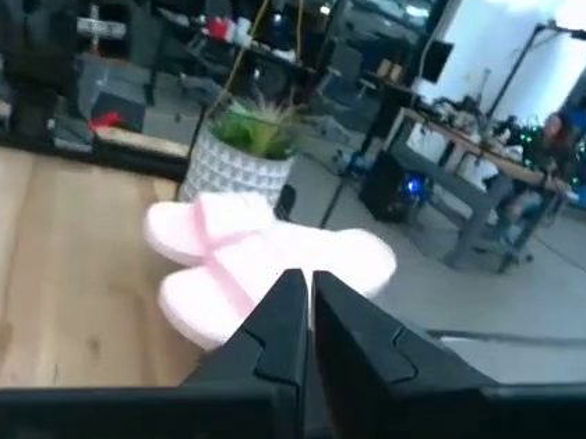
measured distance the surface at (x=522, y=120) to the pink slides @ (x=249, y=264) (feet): 14.1
